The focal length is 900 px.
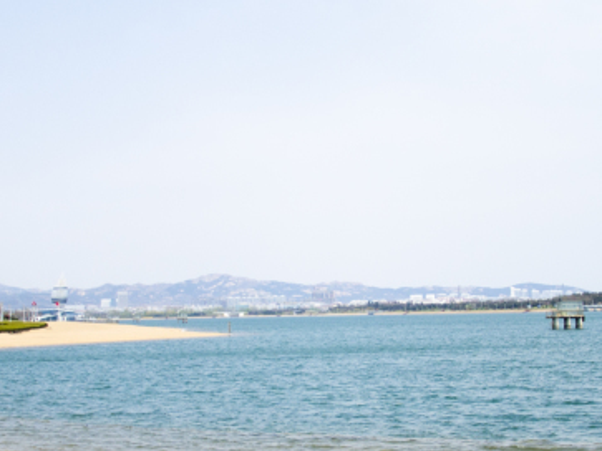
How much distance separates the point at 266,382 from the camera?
3959 centimetres

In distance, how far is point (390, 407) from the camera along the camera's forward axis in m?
28.3

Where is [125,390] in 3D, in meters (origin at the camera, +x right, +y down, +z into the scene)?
(-7.01, 6.68, 35.70)

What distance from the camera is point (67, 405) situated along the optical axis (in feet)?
96.7

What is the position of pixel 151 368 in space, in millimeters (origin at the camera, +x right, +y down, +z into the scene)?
(-8232, 8055, 49452)

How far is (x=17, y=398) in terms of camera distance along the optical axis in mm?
31768

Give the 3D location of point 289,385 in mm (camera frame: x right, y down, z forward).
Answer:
(-488, 6855, 37724)

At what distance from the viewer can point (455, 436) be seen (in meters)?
20.9

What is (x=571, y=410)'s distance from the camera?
26194mm

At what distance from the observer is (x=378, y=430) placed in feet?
73.9

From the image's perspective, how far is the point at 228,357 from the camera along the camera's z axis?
62684 mm

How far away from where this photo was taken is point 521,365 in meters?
47.9
